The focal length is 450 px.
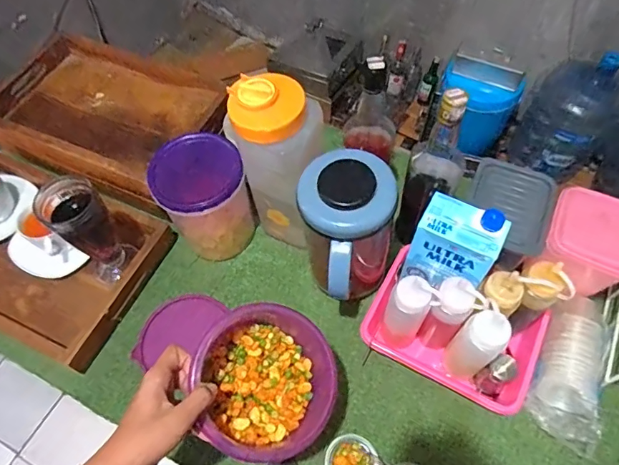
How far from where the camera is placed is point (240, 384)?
1.667 ft

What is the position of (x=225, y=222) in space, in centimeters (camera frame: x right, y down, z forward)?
(-12.9, -1.6, 68.5)

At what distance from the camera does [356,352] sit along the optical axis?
65.2cm

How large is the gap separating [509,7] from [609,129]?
0.518 meters

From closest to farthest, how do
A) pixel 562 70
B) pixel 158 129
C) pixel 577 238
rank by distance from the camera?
pixel 577 238
pixel 158 129
pixel 562 70

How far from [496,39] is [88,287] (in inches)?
60.92

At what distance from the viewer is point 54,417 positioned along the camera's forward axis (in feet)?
5.154

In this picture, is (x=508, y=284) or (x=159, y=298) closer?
(x=508, y=284)

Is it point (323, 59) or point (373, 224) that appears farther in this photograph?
point (323, 59)

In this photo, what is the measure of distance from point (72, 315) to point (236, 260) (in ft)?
0.874

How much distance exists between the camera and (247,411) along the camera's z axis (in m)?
0.491

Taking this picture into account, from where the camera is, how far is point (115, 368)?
0.649m

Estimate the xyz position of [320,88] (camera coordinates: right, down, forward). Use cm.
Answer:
(4.8, -60.8, 190.8)

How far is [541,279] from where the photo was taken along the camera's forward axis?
524 millimetres

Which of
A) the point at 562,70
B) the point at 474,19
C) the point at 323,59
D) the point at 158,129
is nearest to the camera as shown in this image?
the point at 158,129

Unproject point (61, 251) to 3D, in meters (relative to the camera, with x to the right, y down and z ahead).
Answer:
(-0.392, 0.030, 0.706)

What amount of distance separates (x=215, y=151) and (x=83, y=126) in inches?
18.53

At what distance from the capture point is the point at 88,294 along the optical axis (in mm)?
706

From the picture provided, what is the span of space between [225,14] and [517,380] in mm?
2189

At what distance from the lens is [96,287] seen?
70.8cm

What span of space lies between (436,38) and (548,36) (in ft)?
1.315

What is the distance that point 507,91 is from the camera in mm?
1540
